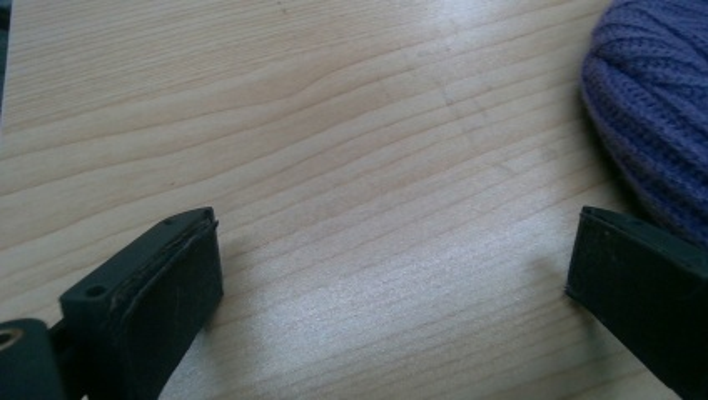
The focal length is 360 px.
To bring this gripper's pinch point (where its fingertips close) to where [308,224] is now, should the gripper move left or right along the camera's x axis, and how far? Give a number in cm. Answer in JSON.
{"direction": "left", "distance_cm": 2.3}

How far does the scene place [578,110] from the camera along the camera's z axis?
4.88 inches

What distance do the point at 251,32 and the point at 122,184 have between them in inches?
2.98

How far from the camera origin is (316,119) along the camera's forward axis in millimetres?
124

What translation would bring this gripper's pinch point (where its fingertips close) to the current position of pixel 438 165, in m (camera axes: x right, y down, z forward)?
(0.017, -0.018, 0.002)

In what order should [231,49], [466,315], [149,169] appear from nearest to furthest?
[466,315]
[149,169]
[231,49]

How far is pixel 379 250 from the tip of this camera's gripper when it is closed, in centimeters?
1.2

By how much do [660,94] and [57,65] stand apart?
20.2 cm

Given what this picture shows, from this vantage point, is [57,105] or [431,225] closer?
[431,225]

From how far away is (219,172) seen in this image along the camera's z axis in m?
0.116

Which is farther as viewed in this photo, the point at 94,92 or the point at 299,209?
the point at 94,92

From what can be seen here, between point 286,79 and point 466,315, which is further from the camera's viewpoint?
point 286,79

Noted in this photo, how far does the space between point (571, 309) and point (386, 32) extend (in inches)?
4.54

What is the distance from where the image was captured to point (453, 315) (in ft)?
0.313

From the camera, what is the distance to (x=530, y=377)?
0.088m

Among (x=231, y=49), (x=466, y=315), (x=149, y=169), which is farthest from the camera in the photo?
(x=231, y=49)

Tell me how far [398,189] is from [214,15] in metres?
0.108

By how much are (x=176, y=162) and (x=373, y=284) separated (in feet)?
0.245

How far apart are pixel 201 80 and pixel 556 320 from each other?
0.454 ft

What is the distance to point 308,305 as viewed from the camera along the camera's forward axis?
97 millimetres

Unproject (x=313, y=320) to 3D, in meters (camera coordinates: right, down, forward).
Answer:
(-0.011, 0.032, 0.095)

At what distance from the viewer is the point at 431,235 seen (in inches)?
4.14

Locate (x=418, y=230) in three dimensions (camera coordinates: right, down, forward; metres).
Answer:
(0.019, 0.009, 0.106)

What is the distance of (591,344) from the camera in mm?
92

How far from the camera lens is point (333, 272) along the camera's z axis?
3.98 inches

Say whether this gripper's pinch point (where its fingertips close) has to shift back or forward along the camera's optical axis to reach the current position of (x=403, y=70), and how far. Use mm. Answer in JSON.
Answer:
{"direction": "forward", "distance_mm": 20}

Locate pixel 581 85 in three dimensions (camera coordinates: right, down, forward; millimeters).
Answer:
(77, -39, 122)
